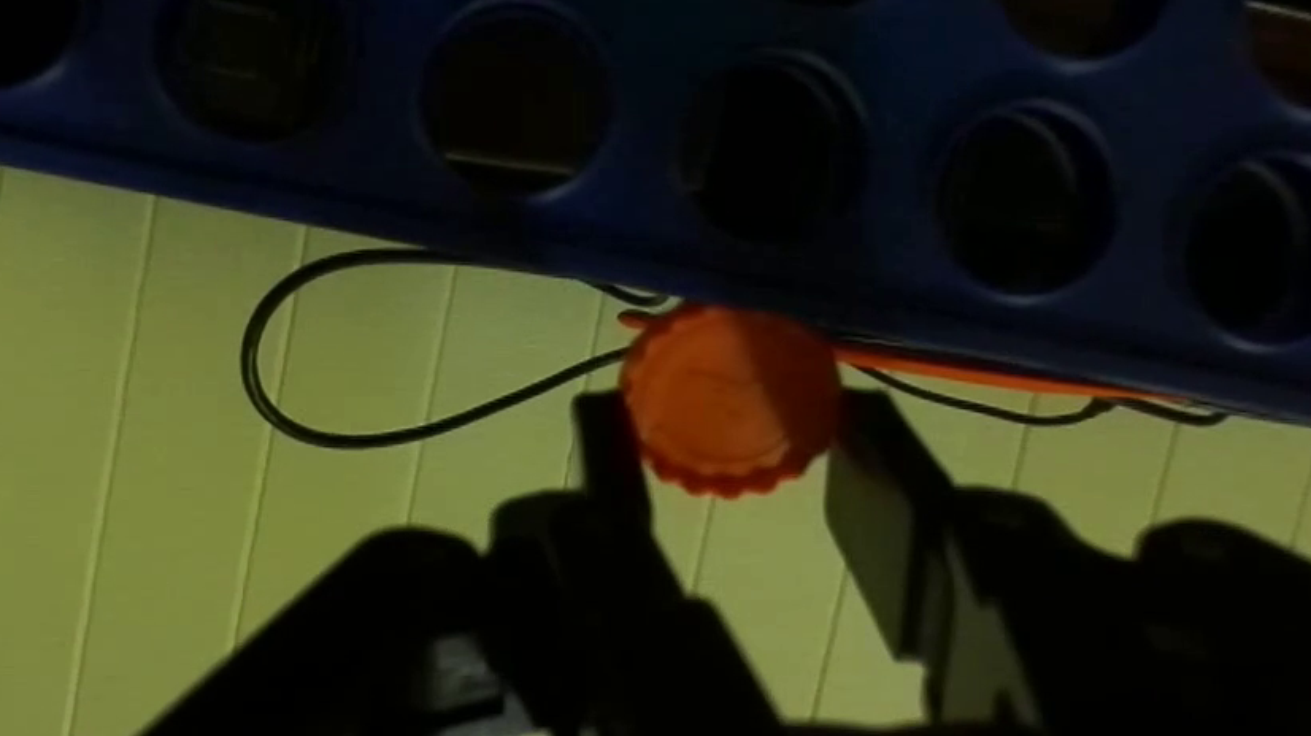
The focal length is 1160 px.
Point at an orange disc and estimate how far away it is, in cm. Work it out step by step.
Pixel: (729, 395)
Endpoints: (623, 392), (838, 414)
Size in pixels = sqrt((838 - 623)^2 + (414 - 392)^2) = 216 px
Physical size ≈ 2.9 cm
Distance from the camera = focal length * physical size / size in pixels = 1160 * 2.9 / 216 = 15.6 cm
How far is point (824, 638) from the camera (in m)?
0.66
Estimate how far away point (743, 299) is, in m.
0.15
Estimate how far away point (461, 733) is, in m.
0.12
